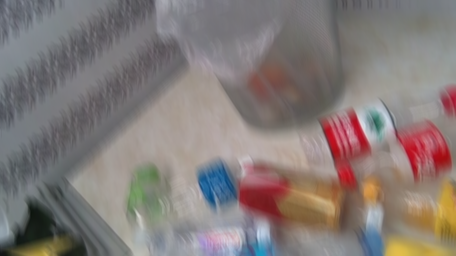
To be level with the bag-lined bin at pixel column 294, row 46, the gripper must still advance 0.355 meters.
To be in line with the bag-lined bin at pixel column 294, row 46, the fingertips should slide 0.084 meters right.
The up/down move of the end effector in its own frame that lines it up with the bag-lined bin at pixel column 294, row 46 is 0.011 meters up.
